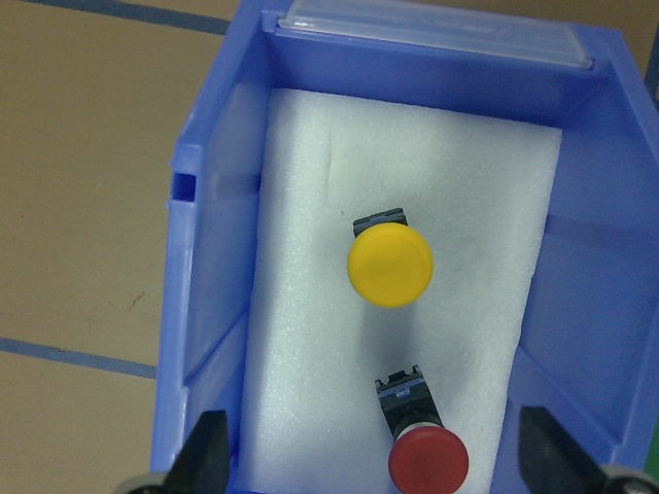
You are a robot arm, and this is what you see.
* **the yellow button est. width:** 3.8 cm.
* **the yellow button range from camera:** 21.0 cm.
